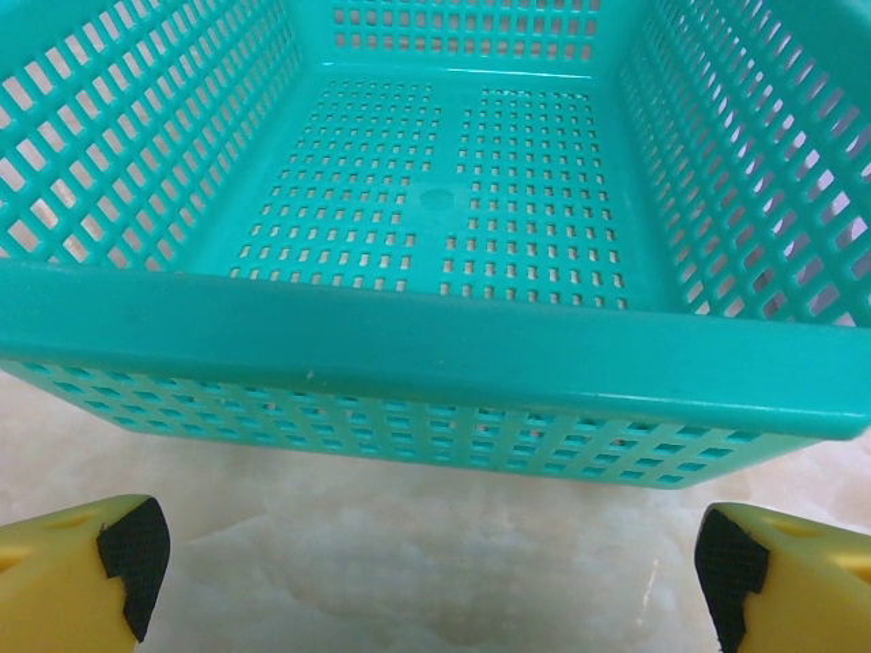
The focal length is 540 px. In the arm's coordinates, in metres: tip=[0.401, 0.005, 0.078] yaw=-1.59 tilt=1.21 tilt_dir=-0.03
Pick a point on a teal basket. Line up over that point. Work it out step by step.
Teal basket: pixel (524, 237)
Spot straight below the gripper: (431, 526)
Gap right in the image: about 0.044 m
Gap up in the image: about 0.159 m
Image right, in the arm's axes = (cos(yaw), sin(yaw)) = (cos(-1.59), sin(-1.59)) = (-0.019, -1.000)
Image up, in the arm's axes = (-sin(yaw), cos(yaw)) = (1.000, -0.019)
Move = gap right * image right + gap up * image up = 0.044 * (-0.019, -1.000) + 0.159 * (1.000, -0.019) = (0.158, -0.047) m
Target = tip + move = (0.401, 0.005) + (0.158, -0.047) = (0.559, -0.042) m
Distance to move = sqrt(0.158^2 + (-0.047)^2) = 0.165 m
Lined up to begin with (within 0.02 m)? 0.165 >= 0.02, so no
